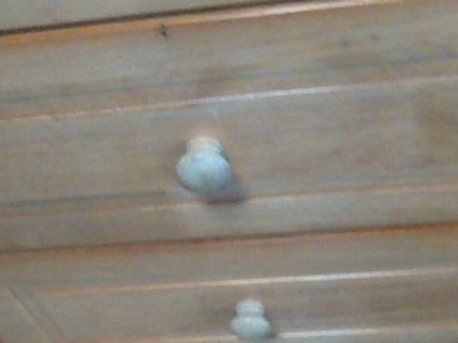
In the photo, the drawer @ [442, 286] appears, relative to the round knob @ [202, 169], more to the right.
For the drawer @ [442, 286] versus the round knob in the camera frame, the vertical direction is down.
